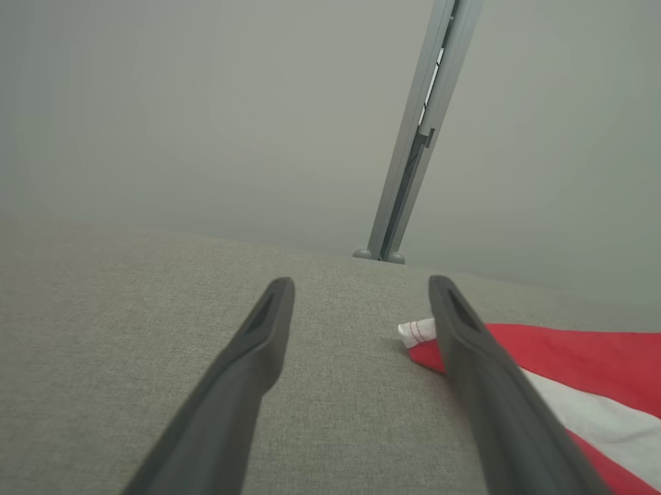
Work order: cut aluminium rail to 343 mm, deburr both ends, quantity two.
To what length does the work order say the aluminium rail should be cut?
343 mm
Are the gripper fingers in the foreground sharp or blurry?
Somewhat blurry
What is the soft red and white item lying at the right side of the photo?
A piece of fabric
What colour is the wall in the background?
The wall is a pale grey.
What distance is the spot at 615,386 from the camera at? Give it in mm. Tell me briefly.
Estimated at 187 millimeters.
